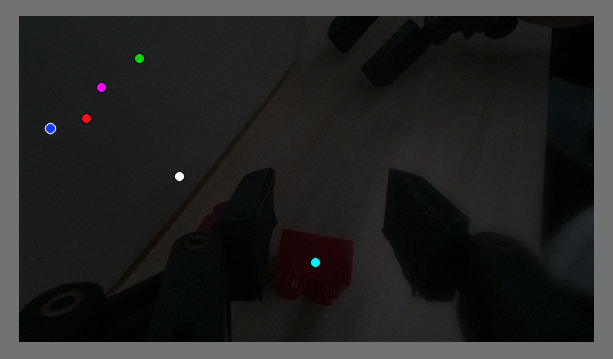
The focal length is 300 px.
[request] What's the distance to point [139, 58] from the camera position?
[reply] 9.1cm
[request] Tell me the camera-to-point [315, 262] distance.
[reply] 12.3cm
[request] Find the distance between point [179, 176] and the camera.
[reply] 14.0cm
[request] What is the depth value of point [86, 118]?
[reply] 8.2cm
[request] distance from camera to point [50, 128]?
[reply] 7.4cm
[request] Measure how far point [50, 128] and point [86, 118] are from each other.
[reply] 0.9cm
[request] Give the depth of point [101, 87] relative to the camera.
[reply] 8.3cm
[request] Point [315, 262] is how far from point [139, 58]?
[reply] 9.6cm
